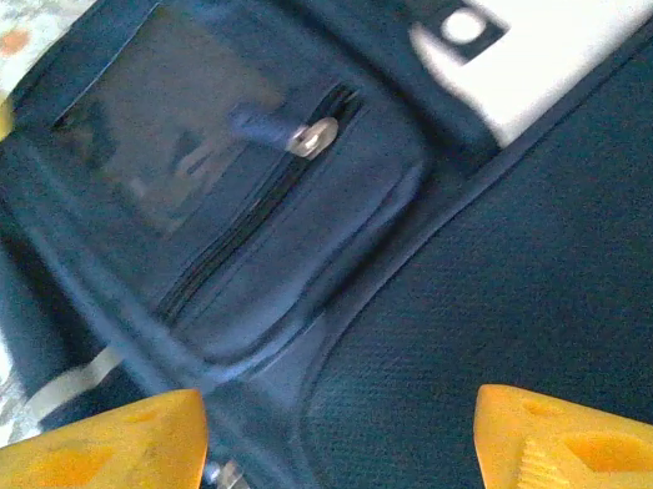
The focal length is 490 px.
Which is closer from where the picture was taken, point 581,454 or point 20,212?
point 581,454

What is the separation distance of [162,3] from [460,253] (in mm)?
170

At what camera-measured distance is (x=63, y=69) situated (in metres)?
0.223

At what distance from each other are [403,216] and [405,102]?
0.043 metres

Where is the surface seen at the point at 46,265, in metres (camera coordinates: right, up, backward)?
(-0.126, -0.009, -0.220)

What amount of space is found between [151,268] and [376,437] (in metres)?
0.105

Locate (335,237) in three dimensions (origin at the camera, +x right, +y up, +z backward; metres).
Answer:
(0.003, 0.002, -0.164)

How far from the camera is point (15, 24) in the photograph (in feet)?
1.054

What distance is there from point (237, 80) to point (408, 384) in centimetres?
13.4

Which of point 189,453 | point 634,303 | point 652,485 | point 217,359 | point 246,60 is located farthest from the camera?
point 246,60

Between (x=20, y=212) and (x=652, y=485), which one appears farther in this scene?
(x=20, y=212)

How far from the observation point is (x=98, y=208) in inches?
8.16

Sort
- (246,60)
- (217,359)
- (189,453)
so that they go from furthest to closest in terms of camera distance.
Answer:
(246,60), (217,359), (189,453)

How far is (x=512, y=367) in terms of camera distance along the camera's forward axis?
143 mm

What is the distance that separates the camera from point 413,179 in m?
0.166

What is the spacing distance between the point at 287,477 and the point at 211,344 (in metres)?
0.051

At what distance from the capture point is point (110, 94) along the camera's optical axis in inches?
8.51

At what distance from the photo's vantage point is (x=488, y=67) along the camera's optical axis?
0.174m

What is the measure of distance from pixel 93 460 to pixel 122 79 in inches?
7.33

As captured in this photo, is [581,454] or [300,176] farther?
[300,176]

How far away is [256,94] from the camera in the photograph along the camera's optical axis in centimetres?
19.2

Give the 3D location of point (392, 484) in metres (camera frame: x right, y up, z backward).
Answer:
(0.019, -0.068, -0.139)

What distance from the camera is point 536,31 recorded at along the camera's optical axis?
175 mm
